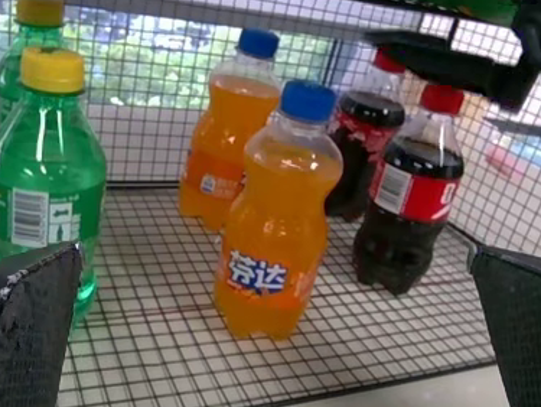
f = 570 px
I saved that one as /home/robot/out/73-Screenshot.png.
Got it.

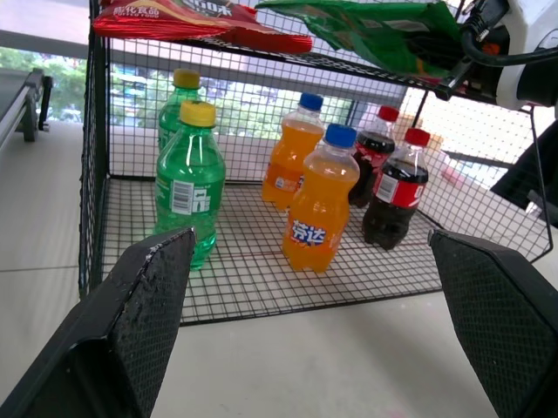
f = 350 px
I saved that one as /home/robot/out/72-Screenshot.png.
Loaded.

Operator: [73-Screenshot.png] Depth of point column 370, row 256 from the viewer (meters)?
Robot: 0.427 m.
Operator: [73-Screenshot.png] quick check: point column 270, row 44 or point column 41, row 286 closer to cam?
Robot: Point column 41, row 286.
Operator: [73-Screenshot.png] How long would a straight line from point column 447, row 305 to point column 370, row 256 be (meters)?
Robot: 0.077 m.
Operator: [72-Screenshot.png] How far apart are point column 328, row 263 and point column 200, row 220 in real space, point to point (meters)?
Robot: 0.148 m.
